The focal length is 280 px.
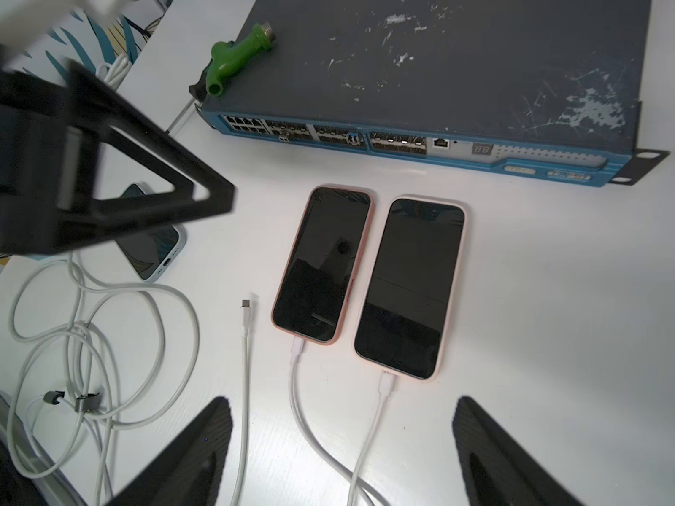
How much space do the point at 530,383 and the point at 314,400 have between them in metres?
0.176

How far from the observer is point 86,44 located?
1.783 ft

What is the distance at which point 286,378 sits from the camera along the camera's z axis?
0.274 meters

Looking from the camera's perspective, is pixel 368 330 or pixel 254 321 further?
pixel 254 321

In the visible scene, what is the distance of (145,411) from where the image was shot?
1.019ft

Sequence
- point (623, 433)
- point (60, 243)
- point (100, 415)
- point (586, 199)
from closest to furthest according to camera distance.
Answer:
point (60, 243), point (623, 433), point (586, 199), point (100, 415)

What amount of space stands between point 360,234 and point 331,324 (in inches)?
3.42

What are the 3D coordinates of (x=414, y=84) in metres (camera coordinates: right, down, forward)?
(0.075, -0.154, 0.276)

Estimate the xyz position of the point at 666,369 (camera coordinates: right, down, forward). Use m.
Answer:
(0.226, 0.075, 0.194)

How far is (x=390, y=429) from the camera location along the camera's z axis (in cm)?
23.4

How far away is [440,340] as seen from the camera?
0.235 metres

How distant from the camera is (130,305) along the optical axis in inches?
14.28

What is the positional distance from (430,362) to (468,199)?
0.147 metres

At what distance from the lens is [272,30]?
34.6 cm

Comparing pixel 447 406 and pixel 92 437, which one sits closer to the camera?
pixel 447 406

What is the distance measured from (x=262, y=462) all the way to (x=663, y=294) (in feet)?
1.126

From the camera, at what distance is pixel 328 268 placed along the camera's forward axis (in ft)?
0.938

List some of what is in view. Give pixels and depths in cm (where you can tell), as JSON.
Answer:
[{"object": "green fitting", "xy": [239, 57], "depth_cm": 34.9}, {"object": "loose cable plug", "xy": [245, 307]}]
